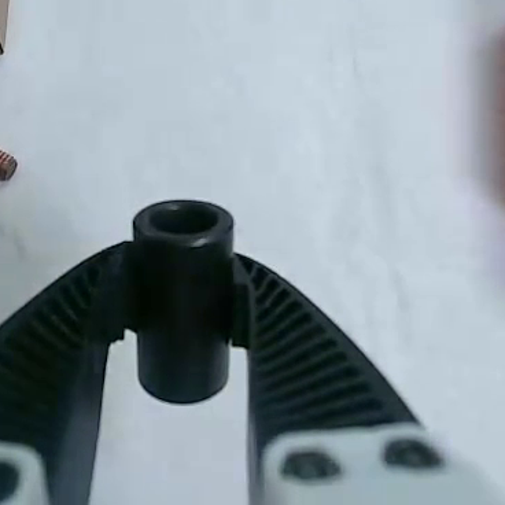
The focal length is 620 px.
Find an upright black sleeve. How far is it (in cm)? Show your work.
Location: (183, 320)
Edge pixels: (185, 201), (185, 402)
Apparent size = 402 - 201 = 201 px
Actual size ≈ 4.4 cm
Depth = focal length · actual size / apparent size = 620 · 4.4 / 201 = 13.6 cm
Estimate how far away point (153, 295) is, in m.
0.12
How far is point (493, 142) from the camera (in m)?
0.23
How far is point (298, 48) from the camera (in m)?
0.24
